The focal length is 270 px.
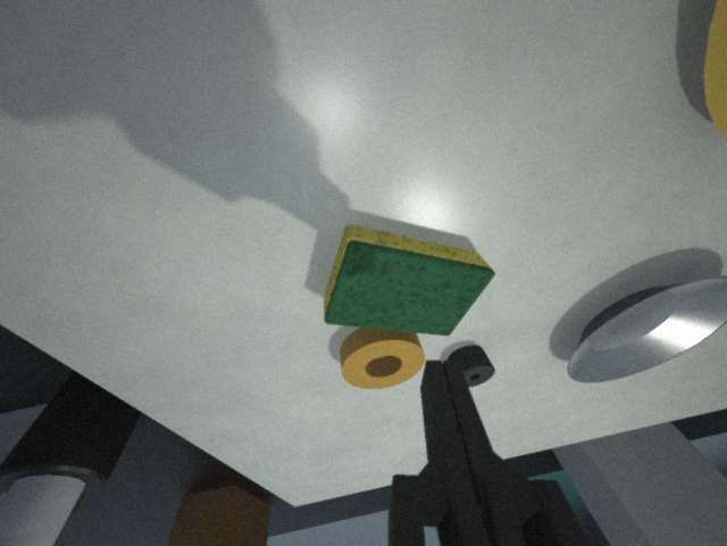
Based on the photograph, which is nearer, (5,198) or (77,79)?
(77,79)

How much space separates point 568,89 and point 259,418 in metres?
0.36

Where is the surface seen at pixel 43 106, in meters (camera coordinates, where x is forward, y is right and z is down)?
(0.106, -0.128, -0.067)

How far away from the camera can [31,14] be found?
0.299 ft

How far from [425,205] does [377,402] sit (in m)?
0.24

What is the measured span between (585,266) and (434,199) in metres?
0.15

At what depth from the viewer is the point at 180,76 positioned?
0.11 metres

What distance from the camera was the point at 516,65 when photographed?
121 mm

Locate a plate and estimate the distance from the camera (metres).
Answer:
[649, 329], 0.280 metres

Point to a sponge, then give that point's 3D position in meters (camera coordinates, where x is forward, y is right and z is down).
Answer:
[402,283], at (0.160, 0.024, 0.007)

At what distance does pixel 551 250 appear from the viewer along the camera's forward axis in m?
0.20

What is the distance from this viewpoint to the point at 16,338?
919 mm

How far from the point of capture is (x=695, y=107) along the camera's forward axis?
0.473 feet

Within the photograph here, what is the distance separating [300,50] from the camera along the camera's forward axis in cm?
10.7

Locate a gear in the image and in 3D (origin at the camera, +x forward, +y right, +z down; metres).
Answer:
[474,364], at (0.241, 0.101, 0.083)

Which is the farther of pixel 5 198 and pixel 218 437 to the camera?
pixel 218 437

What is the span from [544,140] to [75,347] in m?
0.33

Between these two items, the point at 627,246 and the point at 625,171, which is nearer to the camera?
the point at 625,171

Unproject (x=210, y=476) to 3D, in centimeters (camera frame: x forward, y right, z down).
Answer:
(192.5, -110.9, 147.2)

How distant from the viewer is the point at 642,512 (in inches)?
53.49
